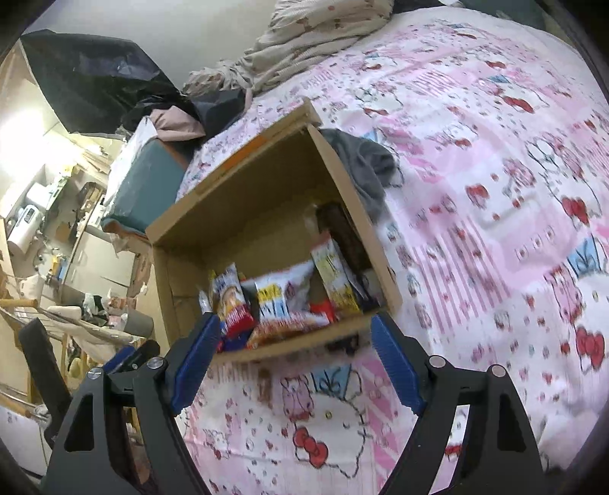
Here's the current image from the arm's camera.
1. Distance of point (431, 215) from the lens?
9.2 inches
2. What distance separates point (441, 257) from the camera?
8.5 inches
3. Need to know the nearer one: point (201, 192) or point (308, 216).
point (308, 216)
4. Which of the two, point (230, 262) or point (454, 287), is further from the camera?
point (230, 262)
